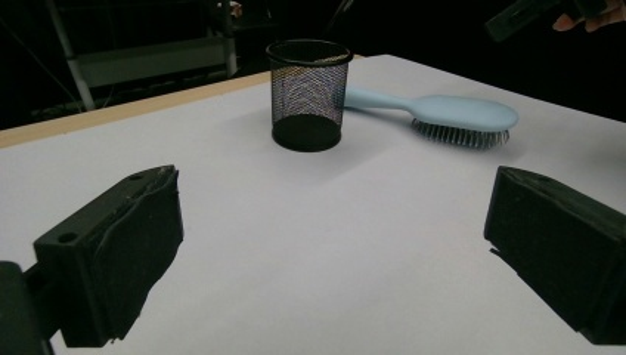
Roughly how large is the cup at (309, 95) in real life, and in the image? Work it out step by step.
Real span ≈ 12.8 cm
Edges: (309, 39), (309, 151)
Span in the image = 151 - 39 = 112 px
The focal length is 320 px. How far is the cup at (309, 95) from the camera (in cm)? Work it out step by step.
Depth = focal length × real span / span in the image = 320 × 12.8 / 112 = 36.6 cm
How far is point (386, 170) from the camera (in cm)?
33.7
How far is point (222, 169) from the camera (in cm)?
32.4
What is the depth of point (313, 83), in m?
0.31
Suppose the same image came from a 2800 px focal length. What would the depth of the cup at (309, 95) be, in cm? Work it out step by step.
Depth = focal length × real span / span in the image = 2800 × 12.8 / 112 = 320.0 cm
